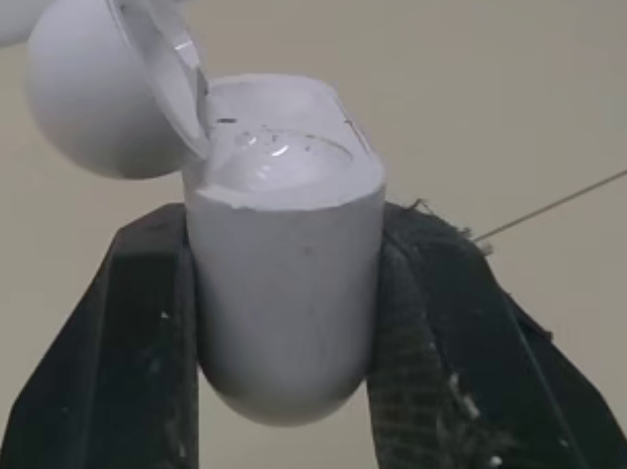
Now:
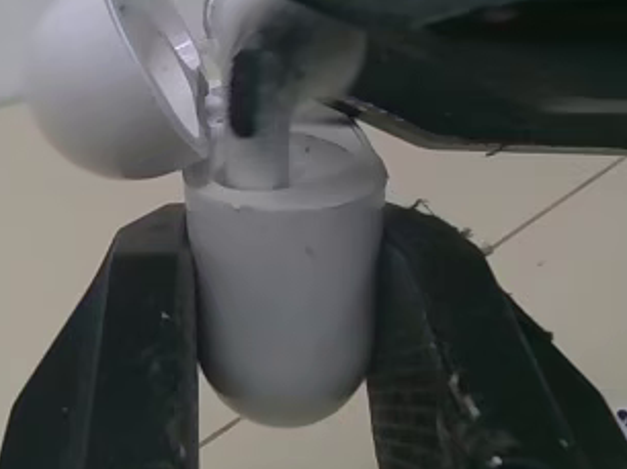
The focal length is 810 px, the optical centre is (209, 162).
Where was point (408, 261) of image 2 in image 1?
on the gripper
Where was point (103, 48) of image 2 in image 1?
moved
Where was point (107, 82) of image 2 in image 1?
moved
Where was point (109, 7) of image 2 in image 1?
moved
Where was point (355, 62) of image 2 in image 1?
moved
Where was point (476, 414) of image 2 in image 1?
on the gripper
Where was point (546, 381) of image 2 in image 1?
on the gripper
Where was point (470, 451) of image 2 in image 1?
on the gripper
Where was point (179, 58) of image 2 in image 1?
moved
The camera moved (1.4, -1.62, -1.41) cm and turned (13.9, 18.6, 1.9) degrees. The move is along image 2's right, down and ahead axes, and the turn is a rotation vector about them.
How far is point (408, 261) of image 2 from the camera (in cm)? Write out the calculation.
In image 1: it moves with the camera, so can't triangulate
Depth ≈ 7.7 cm
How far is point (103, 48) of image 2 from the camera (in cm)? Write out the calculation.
In image 1: it moved, so can't triangulate
Depth ≈ 7.1 cm
